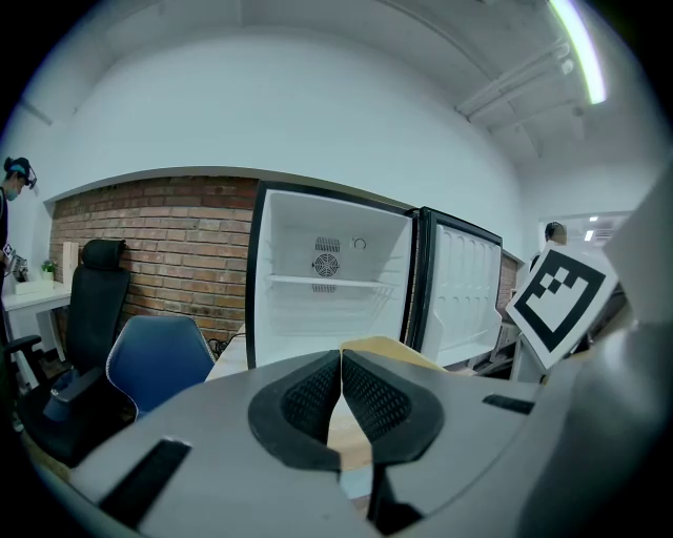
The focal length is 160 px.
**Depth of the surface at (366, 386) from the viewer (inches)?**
3.1 inches

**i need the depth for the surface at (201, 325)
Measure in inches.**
25.2 inches

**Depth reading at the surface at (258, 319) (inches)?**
12.9 inches

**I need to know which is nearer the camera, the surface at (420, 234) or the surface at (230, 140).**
the surface at (420, 234)

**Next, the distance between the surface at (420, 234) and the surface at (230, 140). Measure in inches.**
34.2 inches

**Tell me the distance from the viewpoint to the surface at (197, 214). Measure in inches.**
24.2 inches

